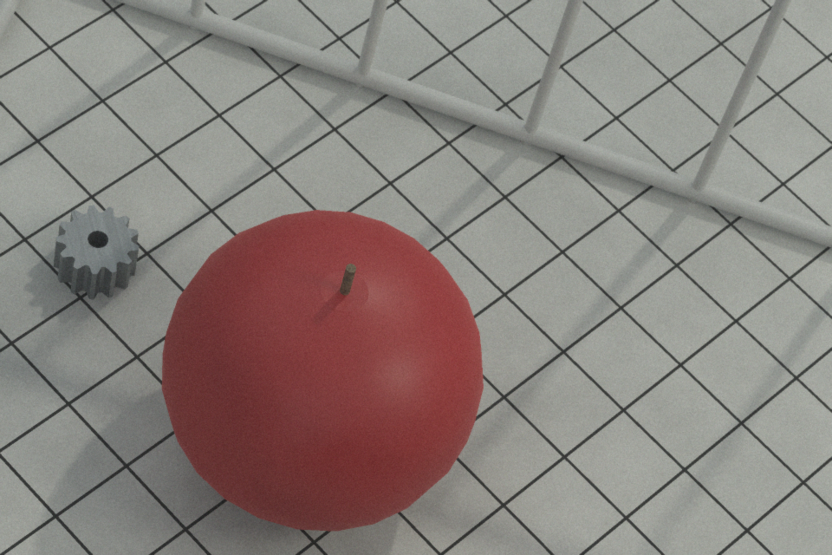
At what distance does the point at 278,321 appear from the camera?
2.043 ft

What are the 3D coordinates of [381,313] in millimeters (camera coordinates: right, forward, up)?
(-8, 627, -9)

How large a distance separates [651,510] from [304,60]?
0.550ft

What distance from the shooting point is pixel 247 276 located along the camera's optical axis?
2.074 feet

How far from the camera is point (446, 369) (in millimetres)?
633

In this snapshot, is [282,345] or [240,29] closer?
[282,345]

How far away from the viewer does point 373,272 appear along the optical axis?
0.633 metres

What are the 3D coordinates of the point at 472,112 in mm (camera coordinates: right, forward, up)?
(16, 752, 48)

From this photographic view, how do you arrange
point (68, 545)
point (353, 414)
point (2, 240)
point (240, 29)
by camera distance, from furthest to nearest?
point (240, 29)
point (2, 240)
point (68, 545)
point (353, 414)

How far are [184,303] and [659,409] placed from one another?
0.146 meters

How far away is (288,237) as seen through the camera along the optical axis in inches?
25.17

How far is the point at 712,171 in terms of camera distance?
74.3 cm

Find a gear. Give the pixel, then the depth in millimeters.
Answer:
(96, 251), 696 millimeters

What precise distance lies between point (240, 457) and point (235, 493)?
0.050 ft

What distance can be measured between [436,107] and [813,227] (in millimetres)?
115

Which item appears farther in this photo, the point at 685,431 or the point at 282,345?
the point at 685,431

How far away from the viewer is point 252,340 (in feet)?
2.044

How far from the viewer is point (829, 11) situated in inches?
31.71
